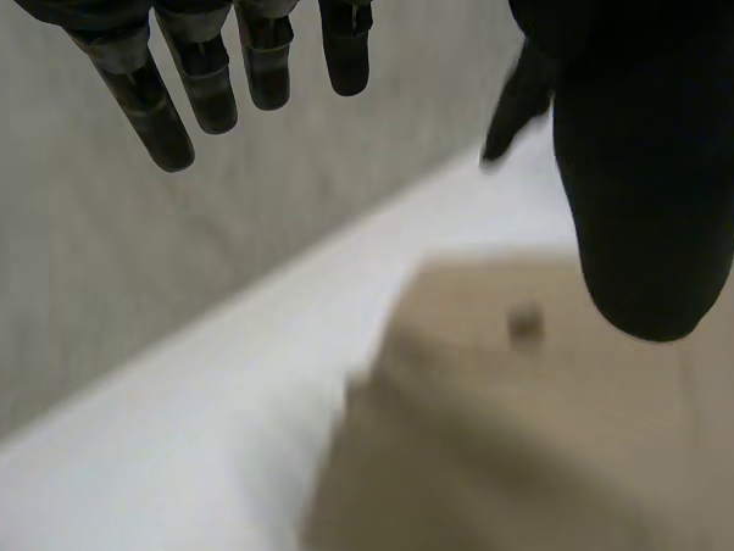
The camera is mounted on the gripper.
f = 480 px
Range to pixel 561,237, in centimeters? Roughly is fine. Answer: 42 cm
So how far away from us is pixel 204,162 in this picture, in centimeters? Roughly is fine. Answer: 62 cm
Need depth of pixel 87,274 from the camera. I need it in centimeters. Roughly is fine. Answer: 57 cm
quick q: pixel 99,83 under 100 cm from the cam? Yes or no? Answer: yes
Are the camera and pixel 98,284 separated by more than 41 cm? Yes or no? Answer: yes
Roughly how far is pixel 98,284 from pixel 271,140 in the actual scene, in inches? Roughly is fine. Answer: 11 in
